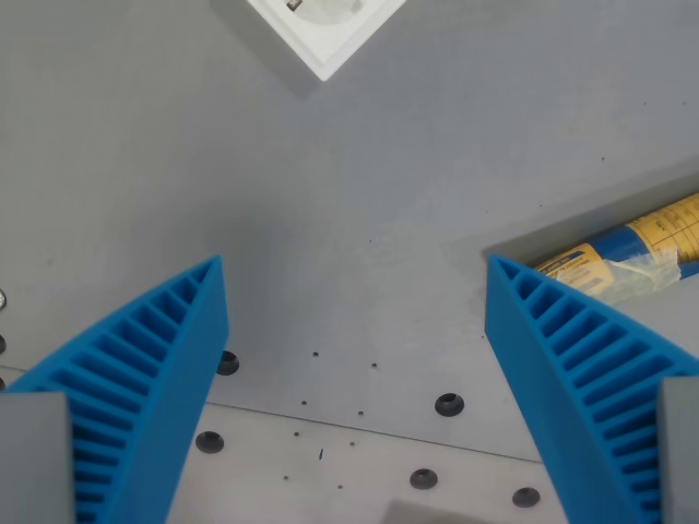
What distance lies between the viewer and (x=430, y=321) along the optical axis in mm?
384

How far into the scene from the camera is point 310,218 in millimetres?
355

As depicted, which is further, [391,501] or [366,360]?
[391,501]

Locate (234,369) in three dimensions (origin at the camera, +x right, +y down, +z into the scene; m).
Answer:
(-0.071, 0.060, 0.396)

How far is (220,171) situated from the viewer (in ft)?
1.13

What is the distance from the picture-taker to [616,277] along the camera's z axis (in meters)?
0.34

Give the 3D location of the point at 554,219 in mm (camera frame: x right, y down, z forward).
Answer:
(108, -26, 357)

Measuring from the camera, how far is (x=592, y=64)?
322 millimetres

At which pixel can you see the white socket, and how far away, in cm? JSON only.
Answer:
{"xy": [324, 27], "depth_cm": 26.9}

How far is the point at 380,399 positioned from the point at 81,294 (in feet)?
0.61

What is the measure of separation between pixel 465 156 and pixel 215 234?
5.49 inches

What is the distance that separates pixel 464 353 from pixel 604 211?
11.2 centimetres

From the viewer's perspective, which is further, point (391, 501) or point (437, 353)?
point (391, 501)

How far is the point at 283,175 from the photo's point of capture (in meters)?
0.34

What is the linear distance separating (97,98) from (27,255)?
0.10 m

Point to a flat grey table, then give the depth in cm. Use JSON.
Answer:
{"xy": [360, 197], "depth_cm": 35.0}

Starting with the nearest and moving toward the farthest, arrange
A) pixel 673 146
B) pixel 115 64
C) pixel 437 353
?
pixel 115 64
pixel 673 146
pixel 437 353

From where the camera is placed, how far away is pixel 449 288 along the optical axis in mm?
374

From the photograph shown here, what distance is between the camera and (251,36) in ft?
1.03
